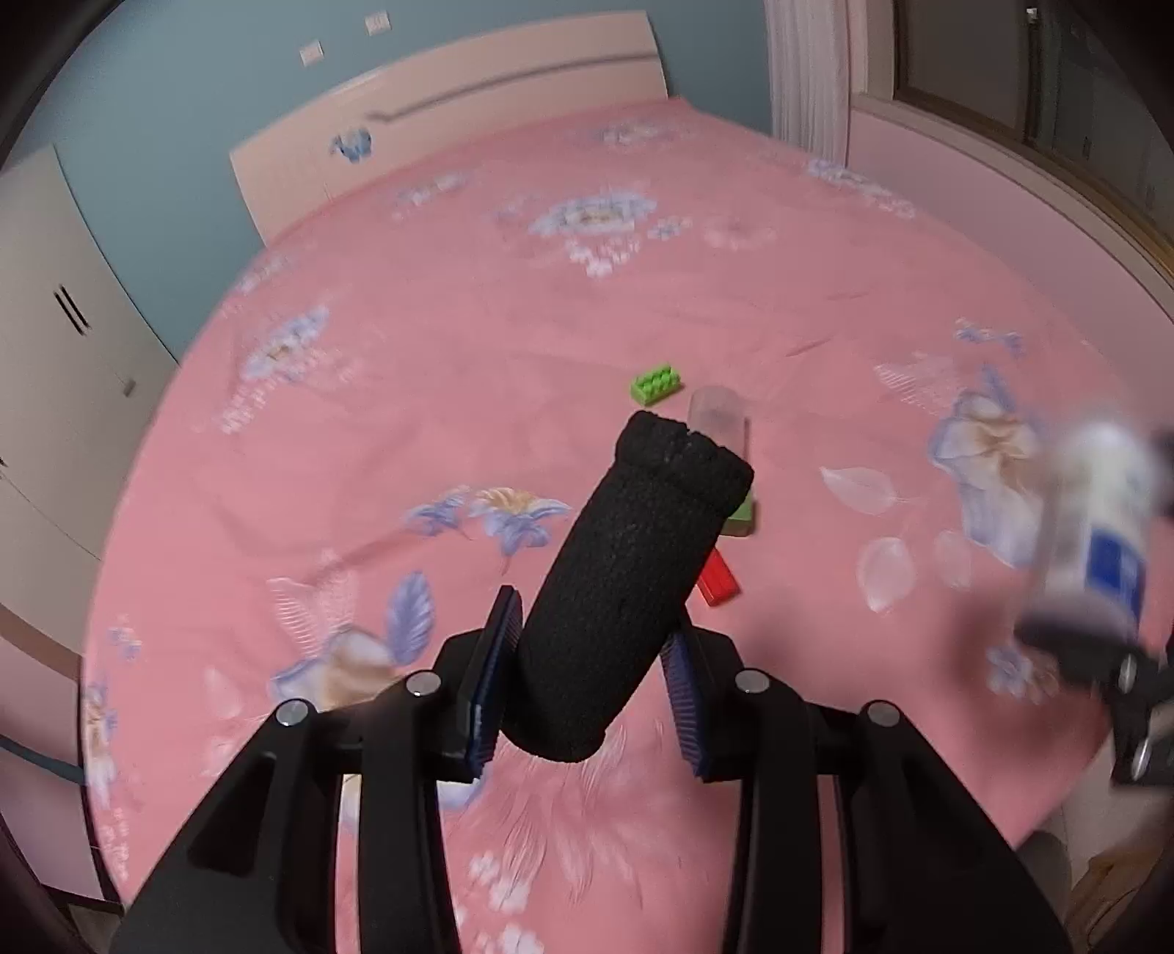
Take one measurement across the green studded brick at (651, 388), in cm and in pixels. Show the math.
Actual size ≈ 5.0 cm
Edge pixels: (632, 398), (680, 374)
Size in pixels = √((680 − 632)² + (398 − 374)²) = 54 px
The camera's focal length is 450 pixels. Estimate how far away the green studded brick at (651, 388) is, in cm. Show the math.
Distance = focal length × actual size ÷ size in pixels = 450 × 5.0 ÷ 54 = 41.7 cm
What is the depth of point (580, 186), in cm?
78.5
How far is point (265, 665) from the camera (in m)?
0.311
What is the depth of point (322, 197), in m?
1.277
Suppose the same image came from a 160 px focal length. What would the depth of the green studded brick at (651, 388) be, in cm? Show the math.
Distance = focal length × actual size ÷ size in pixels = 160 × 5.0 ÷ 54 = 14.8 cm
